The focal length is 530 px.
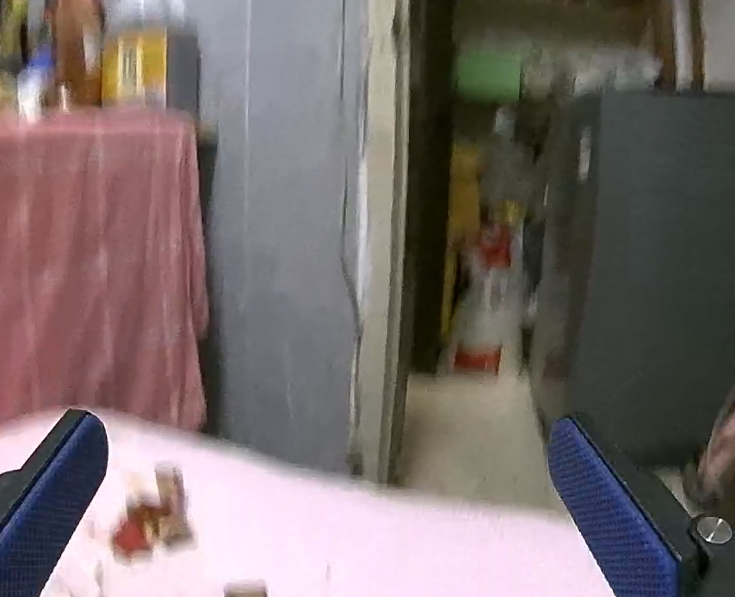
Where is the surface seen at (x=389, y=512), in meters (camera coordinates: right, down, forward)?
(0.016, 0.135, 0.315)

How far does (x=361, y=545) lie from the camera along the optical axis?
28.3cm

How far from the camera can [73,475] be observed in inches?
3.53

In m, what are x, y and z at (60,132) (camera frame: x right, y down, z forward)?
(-0.273, -0.147, 0.400)

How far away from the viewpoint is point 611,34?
1609mm

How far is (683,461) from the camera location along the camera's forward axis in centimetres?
105.2

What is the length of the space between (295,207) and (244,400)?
312mm

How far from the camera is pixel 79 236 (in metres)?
0.448

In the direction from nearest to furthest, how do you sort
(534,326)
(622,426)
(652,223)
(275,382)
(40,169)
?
1. (40,169)
2. (275,382)
3. (652,223)
4. (622,426)
5. (534,326)

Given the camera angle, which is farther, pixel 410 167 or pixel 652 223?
pixel 652 223

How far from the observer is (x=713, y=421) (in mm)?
1006

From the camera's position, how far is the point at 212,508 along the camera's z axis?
30.4 cm

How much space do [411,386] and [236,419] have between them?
0.858 metres

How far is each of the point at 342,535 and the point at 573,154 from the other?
1056mm

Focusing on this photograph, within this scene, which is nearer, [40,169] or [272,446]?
[40,169]

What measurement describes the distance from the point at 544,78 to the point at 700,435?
1.239m

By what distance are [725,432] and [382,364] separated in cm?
83.5

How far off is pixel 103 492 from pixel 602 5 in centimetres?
202.5

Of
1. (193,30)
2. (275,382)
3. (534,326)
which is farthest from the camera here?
(534,326)

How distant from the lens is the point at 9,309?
37.5 cm

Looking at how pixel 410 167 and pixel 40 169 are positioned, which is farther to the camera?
pixel 410 167

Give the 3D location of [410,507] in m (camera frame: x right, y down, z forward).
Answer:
(0.030, 0.135, 0.324)

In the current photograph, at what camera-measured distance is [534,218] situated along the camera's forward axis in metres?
1.587
